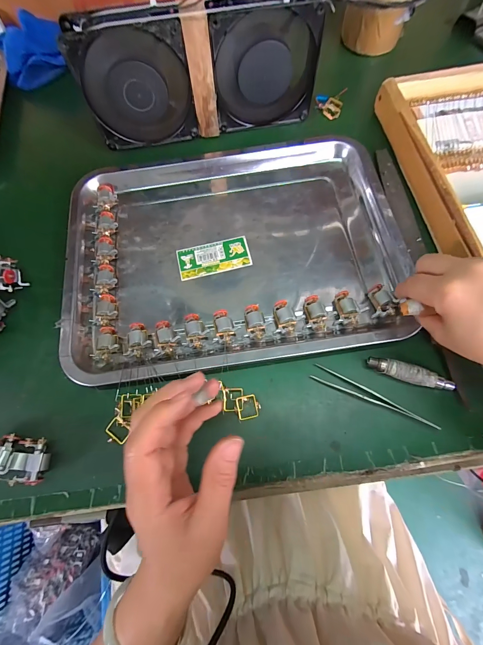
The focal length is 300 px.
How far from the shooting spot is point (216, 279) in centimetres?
32.5

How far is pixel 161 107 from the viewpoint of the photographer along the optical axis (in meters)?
0.353

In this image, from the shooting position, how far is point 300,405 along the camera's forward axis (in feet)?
0.891

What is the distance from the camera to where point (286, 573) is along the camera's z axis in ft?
1.038

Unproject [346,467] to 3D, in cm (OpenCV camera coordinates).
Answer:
(8.8, 12.2, 25.2)

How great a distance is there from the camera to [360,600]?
11.35 inches

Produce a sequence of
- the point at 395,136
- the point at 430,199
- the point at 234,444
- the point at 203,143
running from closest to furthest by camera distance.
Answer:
1. the point at 234,444
2. the point at 430,199
3. the point at 395,136
4. the point at 203,143

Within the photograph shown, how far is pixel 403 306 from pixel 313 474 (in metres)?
0.158

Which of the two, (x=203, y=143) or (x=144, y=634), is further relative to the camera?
(x=203, y=143)

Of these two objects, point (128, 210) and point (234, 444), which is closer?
point (234, 444)

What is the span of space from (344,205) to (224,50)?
8.27 inches

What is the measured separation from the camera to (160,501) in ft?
0.552

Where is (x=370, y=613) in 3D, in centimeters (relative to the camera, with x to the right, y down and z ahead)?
(11.9, 26.8, 27.6)

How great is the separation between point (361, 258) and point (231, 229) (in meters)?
0.148

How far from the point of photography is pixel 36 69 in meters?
0.438

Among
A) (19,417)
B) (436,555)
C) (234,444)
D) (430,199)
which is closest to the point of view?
(234,444)

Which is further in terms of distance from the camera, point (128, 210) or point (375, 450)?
point (128, 210)

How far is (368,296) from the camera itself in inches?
11.86

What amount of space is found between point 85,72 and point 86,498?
0.415 meters

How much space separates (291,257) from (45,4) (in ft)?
1.776

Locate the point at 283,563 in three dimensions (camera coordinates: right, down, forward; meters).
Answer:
(0.047, 0.266, 0.331)

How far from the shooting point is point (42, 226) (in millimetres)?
362

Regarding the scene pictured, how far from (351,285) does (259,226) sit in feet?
0.400
